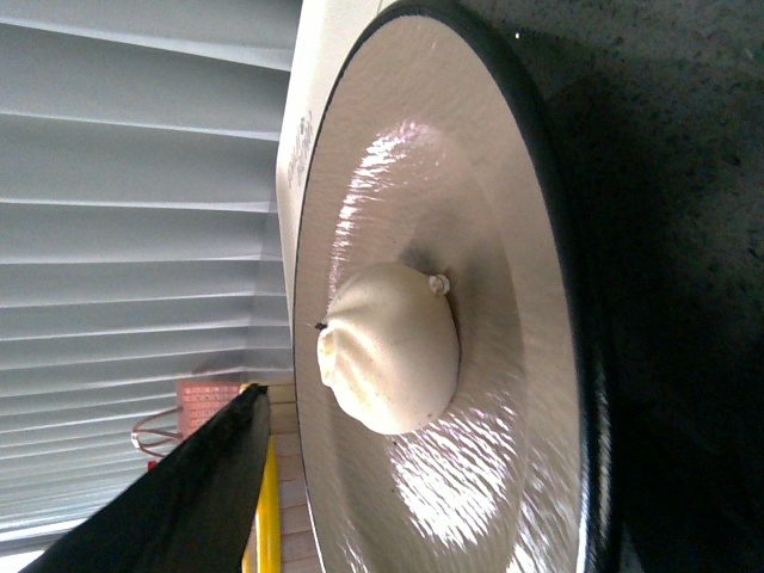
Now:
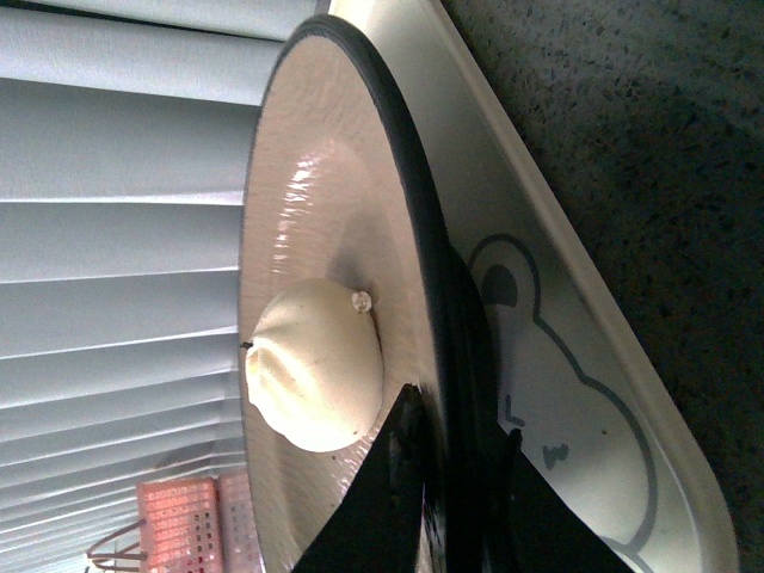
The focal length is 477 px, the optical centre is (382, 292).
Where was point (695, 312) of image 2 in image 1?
out of view
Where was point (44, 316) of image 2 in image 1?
[113, 170]
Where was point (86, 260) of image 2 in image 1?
[149, 107]
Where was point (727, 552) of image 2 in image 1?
out of view
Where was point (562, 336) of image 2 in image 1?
out of view
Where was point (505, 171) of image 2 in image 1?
out of view
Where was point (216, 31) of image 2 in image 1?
out of view
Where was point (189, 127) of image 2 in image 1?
out of view
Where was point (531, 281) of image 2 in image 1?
out of view
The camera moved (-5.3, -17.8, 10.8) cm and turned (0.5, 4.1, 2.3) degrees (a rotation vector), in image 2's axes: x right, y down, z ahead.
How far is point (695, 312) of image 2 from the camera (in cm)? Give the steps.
Same point in image 1: out of view, so can't triangulate
Depth: about 9.2 cm
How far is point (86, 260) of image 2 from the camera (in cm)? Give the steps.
Same point in image 1: (149, 107)
Lens distortion: small
Without the rotation = (149, 107) rotated by (-0.5, -4.1, -2.3) degrees = (98, 115)
Shift in y = 115 - 260 = -145 px
Pixels from centre = 115 - 292 = -177 px
Depth = (focal length * move down - pixels from centre * move ahead) / shift = (477 * (-17.8) - (-177) * 10.8) / (-145) = (-8490.6 - (-1911.6)) / (-145) = -6579 / (-145) = 45.4 cm
